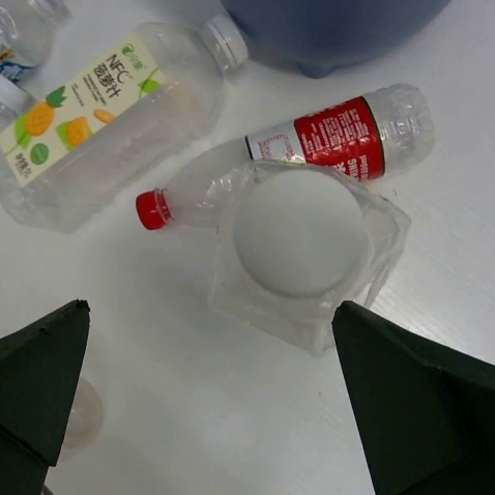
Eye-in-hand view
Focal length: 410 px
To shift a zoomed-in viewing window from the bottle @ [377, 133] over to the wide white cap @ [223, 36], would the window move right or left?
left

Explaining to a person looking back at the camera: is the wide white cap @ [223, 36] on their right or left relative to the bottle @ [377, 133]?
right

